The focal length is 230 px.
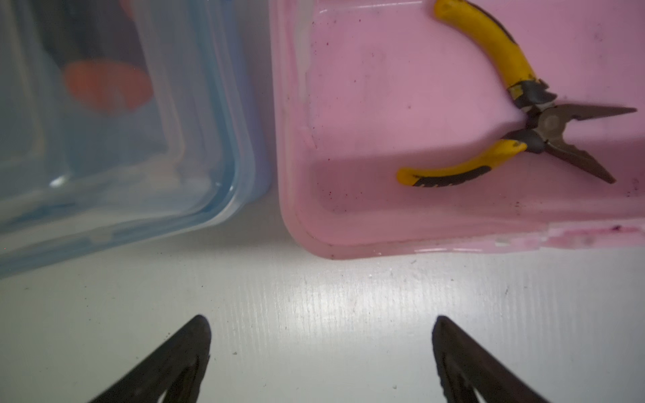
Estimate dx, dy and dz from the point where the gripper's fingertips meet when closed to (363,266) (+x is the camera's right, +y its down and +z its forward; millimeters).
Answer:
(31, -4, 72)

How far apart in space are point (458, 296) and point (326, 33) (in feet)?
0.66

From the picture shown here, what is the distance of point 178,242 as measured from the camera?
0.559 ft

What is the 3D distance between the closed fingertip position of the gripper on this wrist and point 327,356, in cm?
9.7

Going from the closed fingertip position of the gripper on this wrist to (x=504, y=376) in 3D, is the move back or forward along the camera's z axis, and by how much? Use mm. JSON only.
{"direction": "back", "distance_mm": 32}

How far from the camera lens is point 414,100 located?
0.519ft

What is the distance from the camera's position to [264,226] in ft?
0.55

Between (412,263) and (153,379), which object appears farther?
(412,263)

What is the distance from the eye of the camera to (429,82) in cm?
15.7

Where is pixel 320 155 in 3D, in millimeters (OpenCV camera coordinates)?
(-1, -30, 163)

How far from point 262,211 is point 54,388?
0.21m

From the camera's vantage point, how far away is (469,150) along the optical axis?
0.520 ft

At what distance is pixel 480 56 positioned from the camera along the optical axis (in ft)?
0.51

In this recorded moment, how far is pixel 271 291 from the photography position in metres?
0.17

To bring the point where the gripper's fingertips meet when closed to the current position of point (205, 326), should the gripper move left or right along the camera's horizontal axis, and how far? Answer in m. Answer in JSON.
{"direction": "left", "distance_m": 0.048}

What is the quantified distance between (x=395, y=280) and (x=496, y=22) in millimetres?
176

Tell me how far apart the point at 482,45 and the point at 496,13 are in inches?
0.87

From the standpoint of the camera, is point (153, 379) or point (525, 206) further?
point (525, 206)

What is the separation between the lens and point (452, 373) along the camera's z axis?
8.2 centimetres

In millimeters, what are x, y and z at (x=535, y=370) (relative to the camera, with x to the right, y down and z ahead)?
(158, 118, 166)

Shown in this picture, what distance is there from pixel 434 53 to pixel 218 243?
0.20m

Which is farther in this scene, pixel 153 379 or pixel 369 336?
pixel 369 336

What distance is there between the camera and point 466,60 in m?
0.15

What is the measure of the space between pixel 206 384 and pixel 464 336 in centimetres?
19.1

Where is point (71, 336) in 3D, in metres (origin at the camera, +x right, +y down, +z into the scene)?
(-0.195, 0.100, 0.176)
